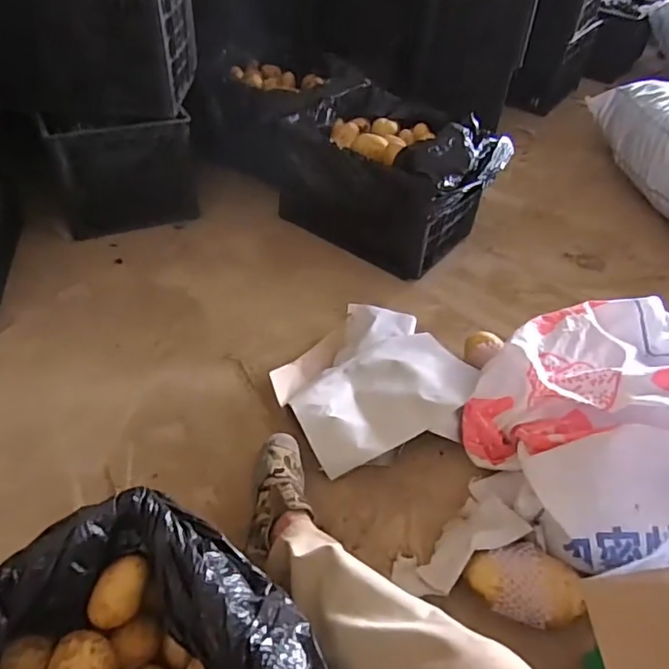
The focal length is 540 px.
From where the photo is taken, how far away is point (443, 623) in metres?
0.551

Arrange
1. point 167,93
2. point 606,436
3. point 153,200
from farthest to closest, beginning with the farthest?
point 153,200 > point 167,93 > point 606,436

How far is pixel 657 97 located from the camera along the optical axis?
74.67 inches

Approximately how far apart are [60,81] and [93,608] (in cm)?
117.5

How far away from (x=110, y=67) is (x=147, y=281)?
512 mm

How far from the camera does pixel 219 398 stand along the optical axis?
43.97 inches

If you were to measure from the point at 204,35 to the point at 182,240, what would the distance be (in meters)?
0.864

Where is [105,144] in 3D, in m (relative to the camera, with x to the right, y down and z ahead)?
(-0.582, -0.482, 1.375)

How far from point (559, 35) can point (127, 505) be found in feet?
8.159

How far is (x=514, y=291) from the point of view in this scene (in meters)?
1.436

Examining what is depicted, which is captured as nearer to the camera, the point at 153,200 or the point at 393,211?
the point at 393,211

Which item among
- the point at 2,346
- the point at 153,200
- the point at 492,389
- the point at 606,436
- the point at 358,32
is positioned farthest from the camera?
the point at 358,32

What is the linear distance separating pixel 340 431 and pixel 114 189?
0.936 m

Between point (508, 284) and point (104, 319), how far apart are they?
1.025 metres

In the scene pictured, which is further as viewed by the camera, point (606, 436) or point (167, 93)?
point (167, 93)

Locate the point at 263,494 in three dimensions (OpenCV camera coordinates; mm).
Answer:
(-115, 261, 883)

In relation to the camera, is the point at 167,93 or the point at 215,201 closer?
the point at 167,93

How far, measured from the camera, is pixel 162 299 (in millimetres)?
1305

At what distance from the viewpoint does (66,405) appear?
111.2cm

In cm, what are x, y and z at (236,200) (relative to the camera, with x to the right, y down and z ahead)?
(-29.6, -40.5, 163.5)

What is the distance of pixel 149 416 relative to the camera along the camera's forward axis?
3.550 ft

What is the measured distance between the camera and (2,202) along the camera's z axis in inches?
52.33

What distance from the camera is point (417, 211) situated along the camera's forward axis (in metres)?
1.277
